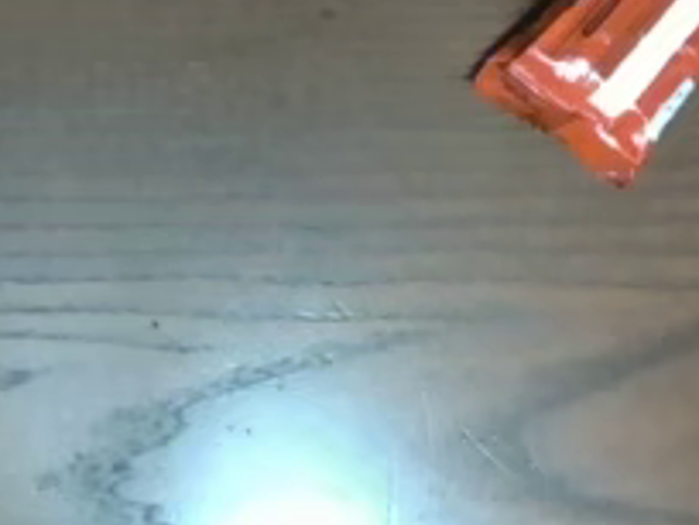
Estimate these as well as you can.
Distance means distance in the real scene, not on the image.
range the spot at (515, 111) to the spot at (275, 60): 2.7 in
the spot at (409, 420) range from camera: 12.6 in
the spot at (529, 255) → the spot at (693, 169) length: 2.2 in
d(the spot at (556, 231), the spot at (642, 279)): 1.2 in
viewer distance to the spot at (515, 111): 12.0 in
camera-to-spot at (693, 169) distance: 12.6 in
